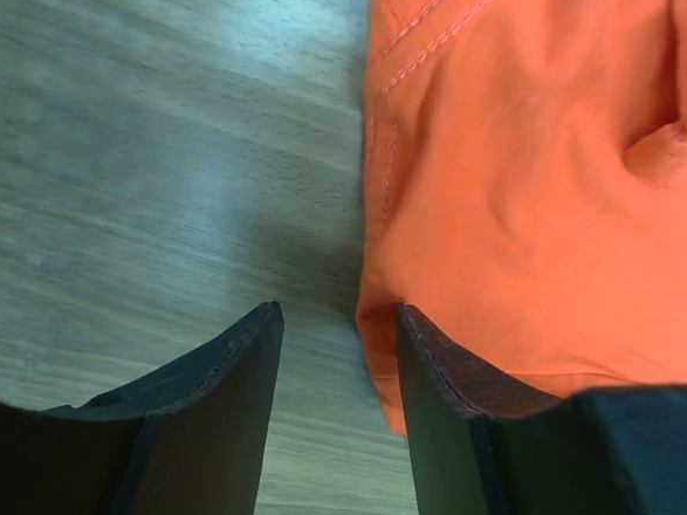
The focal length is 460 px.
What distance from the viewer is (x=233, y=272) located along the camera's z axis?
154 mm

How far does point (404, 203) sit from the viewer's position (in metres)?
0.14

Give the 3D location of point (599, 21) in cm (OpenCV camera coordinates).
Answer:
(7.3, -6.7, 12.9)

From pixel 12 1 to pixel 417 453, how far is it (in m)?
0.16

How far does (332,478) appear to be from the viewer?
188 mm

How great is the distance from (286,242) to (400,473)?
4.37 inches

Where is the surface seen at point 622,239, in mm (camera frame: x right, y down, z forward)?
(98, -6, 158)

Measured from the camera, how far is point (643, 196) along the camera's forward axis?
0.496 ft

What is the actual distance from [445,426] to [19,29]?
5.79 inches

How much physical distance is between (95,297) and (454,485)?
0.13 meters

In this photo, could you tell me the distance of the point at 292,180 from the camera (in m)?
0.14

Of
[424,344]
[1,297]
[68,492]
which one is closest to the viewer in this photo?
[68,492]

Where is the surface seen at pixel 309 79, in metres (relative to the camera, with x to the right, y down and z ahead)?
(-0.010, -0.053, 0.135)

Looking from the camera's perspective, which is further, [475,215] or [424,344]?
[475,215]

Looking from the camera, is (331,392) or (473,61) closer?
(473,61)

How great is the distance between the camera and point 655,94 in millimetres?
139

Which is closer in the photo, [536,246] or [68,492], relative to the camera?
[68,492]

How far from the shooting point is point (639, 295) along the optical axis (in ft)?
0.55

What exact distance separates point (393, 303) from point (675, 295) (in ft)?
0.36

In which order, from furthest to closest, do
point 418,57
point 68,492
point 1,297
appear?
1. point 1,297
2. point 418,57
3. point 68,492

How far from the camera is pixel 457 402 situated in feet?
0.23

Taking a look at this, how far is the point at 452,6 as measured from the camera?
0.13 m

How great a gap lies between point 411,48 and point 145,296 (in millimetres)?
115
